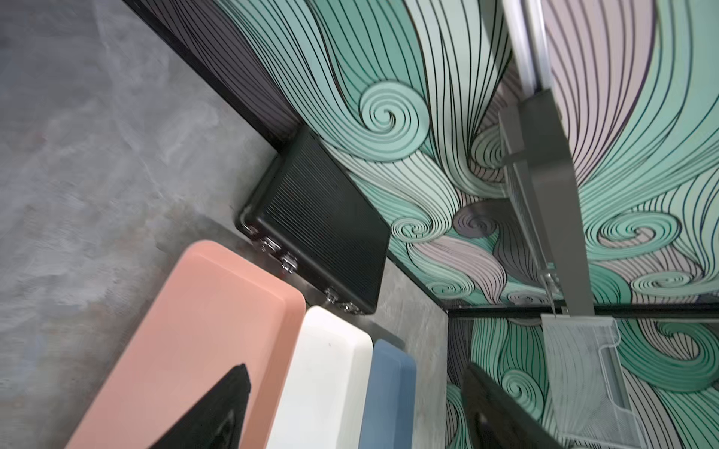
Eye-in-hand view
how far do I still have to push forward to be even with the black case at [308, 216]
Approx. 30.9 centimeters.
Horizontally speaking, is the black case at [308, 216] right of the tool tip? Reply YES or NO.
NO.
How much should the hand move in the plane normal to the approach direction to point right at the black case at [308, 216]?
7.5 centimeters left, 7.8 centimeters down.
